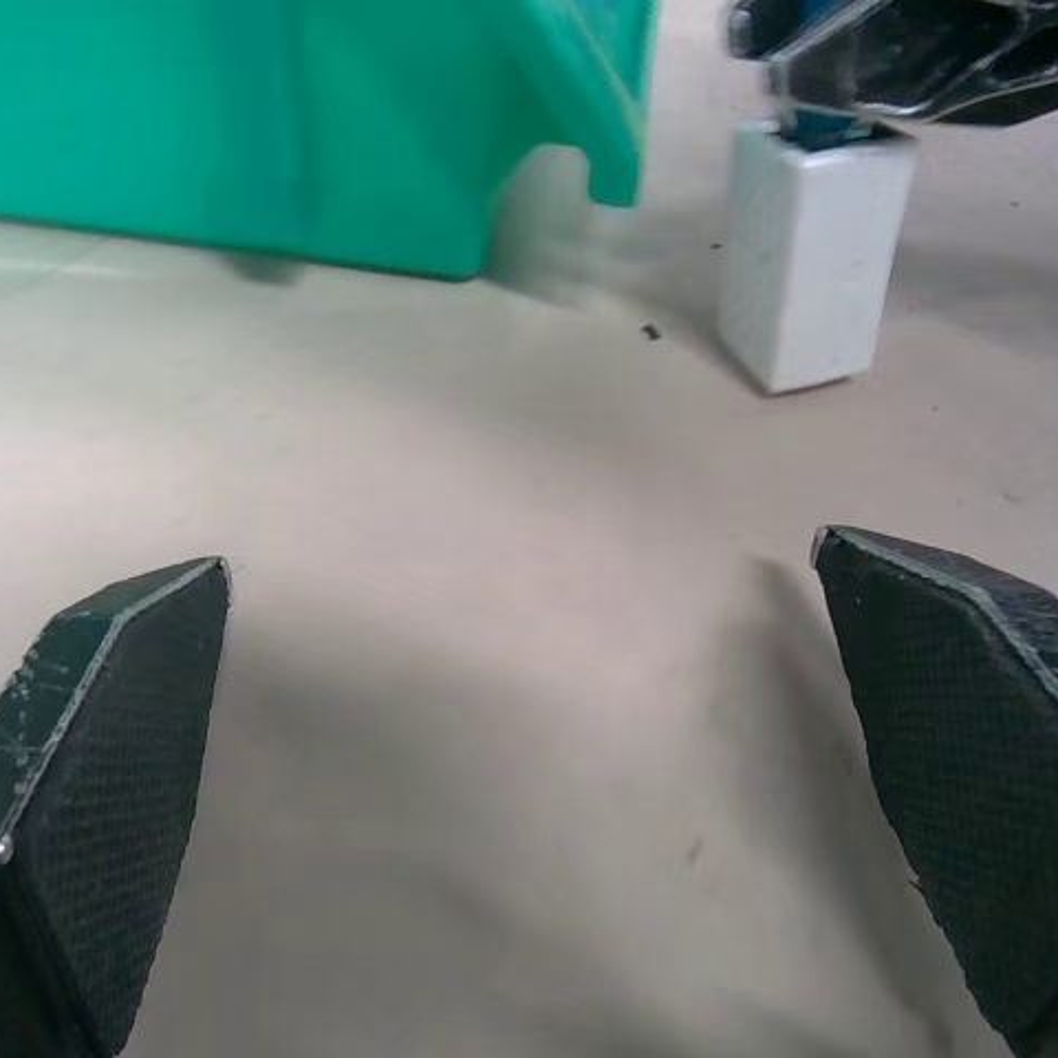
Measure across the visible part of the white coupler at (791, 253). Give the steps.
True size ≈ 2.5 cm
Edge pixels: (722, 245), (890, 265)
Size in the image = √((890 − 722)² + (265 − 245)²) = 169 px
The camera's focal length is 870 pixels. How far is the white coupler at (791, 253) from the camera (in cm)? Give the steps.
Distance from the camera = focal length × true size ÷ size in the image = 870 × 2.5 ÷ 169 = 12.9 cm
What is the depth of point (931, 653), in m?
0.078
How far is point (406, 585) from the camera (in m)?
0.111
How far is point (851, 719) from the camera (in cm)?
9.6
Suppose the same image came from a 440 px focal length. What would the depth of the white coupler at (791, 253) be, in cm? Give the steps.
Distance from the camera = focal length × true size ÷ size in the image = 440 × 2.5 ÷ 169 = 6.5 cm
